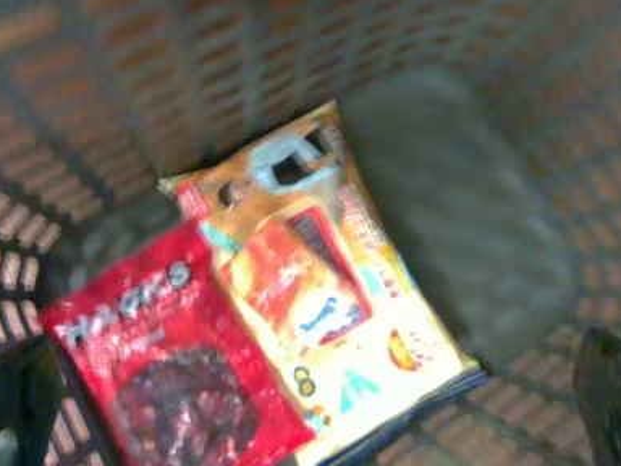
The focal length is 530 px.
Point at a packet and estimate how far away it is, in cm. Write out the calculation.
Location: (196, 408)
Endpoints: (105, 418), (246, 332)
Size in the image = sqrt((246 - 105)^2 + (418 - 332)^2) = 165 px
True size ≈ 10.0 cm
Depth = focal length * true size / size in the image = 530 * 10.0 / 165 = 32.1 cm
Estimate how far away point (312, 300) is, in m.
0.34
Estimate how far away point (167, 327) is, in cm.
33.9
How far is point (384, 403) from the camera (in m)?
0.34
